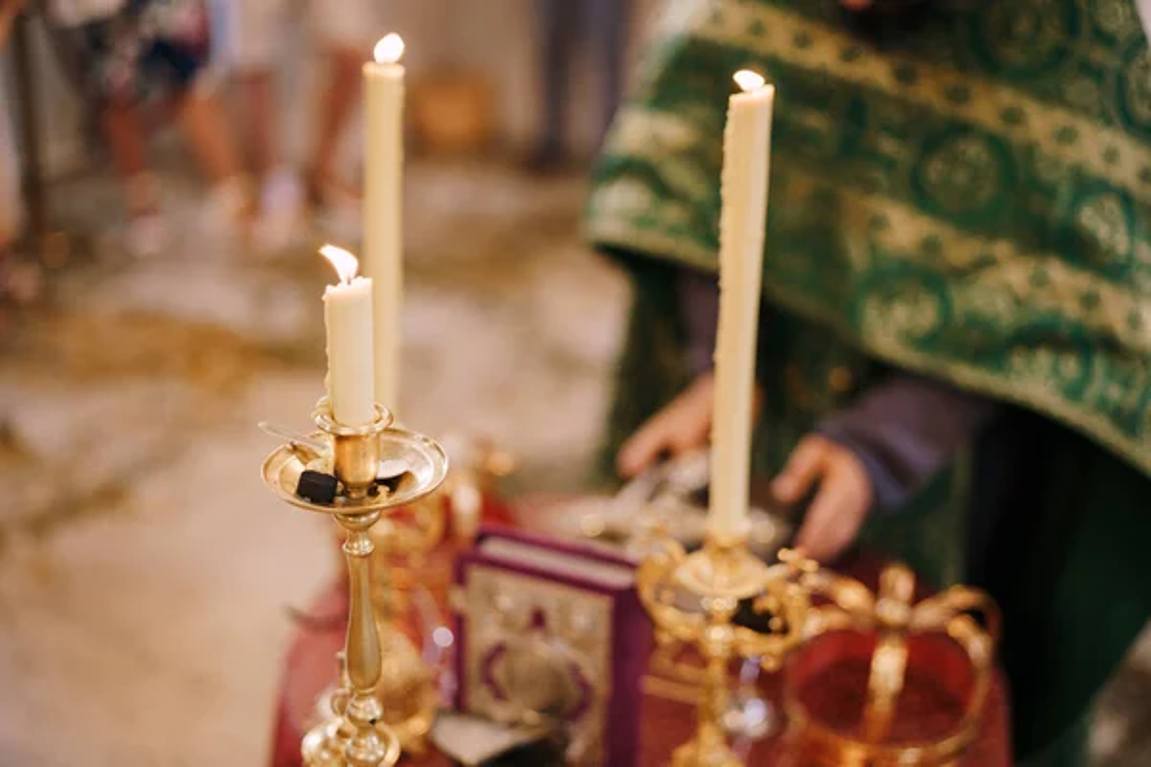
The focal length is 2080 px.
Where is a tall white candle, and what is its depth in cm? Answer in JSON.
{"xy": [739, 300], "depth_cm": 116.4}
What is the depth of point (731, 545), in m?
1.211
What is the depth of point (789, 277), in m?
1.616
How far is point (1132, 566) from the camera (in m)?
1.553
